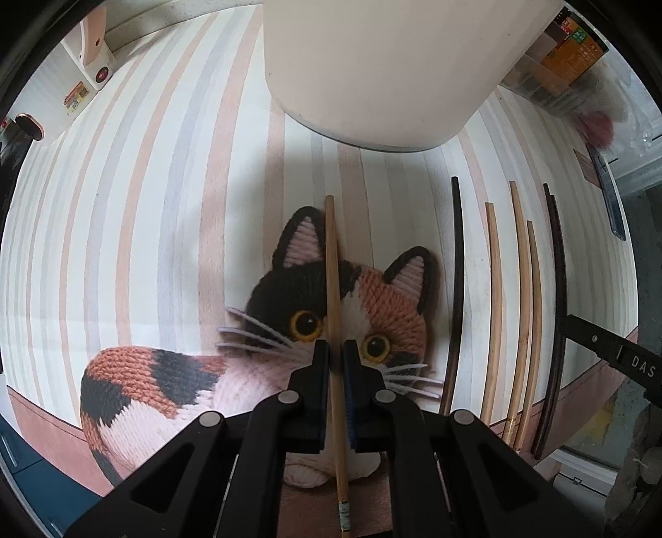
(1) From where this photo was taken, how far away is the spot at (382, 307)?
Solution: Roughly 5.2 inches from the viewpoint.
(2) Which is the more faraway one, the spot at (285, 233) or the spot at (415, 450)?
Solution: The spot at (285, 233), it's more distant.
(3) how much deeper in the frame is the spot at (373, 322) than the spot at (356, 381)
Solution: 1.6 inches, approximately.
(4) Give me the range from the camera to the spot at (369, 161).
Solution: 5.6 inches.
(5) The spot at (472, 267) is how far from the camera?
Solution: Somewhere near 5.6 inches.
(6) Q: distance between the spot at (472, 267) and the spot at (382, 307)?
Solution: Straight line: 2.6 inches.
